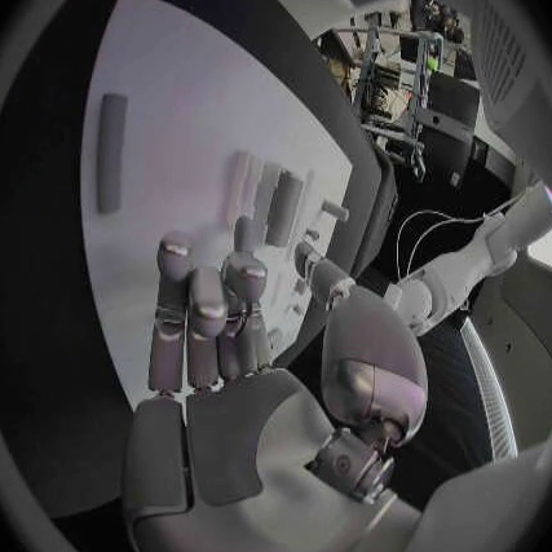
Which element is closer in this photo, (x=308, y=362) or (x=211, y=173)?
(x=211, y=173)

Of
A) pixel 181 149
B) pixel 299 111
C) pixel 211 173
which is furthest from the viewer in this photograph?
pixel 299 111

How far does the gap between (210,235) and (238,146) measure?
0.067 m

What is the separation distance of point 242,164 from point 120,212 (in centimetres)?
10.3

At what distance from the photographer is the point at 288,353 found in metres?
0.494

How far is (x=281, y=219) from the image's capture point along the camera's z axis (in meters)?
0.169

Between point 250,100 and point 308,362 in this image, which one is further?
point 308,362

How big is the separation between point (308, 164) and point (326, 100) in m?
0.085

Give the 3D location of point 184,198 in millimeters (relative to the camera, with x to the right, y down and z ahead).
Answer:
(-69, -46, 114)

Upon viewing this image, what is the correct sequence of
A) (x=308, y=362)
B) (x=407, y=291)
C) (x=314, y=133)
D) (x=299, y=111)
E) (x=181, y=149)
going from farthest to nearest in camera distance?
1. (x=308, y=362)
2. (x=407, y=291)
3. (x=314, y=133)
4. (x=299, y=111)
5. (x=181, y=149)

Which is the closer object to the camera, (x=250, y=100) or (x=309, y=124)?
(x=250, y=100)

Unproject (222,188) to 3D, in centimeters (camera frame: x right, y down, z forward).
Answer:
(-4.5, -6.0, 13.6)

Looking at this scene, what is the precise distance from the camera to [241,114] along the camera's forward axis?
11.7 centimetres

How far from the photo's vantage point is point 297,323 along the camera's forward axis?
42.9cm

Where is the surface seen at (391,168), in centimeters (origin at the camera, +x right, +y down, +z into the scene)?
(62.0, -45.7, 74.5)

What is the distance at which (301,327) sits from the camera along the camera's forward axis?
48.0cm

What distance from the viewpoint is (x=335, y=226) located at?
1.218 ft

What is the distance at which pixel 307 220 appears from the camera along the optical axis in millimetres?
252

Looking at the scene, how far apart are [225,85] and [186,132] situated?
42 millimetres

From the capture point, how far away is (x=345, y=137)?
262 mm

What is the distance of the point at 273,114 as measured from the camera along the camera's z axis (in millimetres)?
139

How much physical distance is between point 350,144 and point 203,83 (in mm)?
300

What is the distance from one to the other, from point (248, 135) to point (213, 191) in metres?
0.051
